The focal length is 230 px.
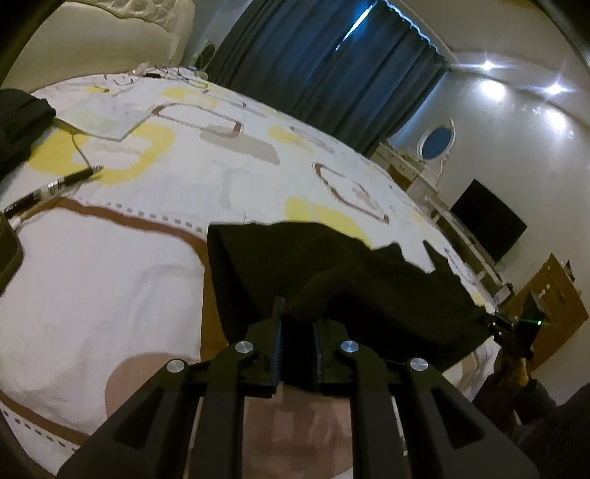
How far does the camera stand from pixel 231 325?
6.06 inches

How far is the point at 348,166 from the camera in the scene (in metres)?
0.975

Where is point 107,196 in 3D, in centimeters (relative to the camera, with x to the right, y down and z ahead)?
(-20.0, -5.2, 17.0)

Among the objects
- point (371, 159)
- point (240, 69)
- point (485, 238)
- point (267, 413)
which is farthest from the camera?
point (371, 159)

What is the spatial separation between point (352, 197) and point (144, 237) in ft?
1.806

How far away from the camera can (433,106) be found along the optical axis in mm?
2612

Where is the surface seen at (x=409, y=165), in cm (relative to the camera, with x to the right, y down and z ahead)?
(143.4, -102.5, 250.0)

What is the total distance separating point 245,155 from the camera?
0.441 metres

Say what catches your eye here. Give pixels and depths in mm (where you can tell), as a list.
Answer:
- bed (147, 258): 157 mm
- pants (332, 265)
- pen (55, 188)

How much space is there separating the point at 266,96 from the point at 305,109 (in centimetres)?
56.6

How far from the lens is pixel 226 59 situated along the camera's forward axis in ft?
6.574

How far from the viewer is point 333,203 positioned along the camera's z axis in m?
0.485

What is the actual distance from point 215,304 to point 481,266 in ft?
7.744

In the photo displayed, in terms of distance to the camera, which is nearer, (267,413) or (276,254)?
(267,413)

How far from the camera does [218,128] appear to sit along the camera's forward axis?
0.490 metres

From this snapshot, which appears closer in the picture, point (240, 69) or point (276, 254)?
point (276, 254)

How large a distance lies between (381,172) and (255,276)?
1739mm

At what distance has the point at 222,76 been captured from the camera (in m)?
2.178
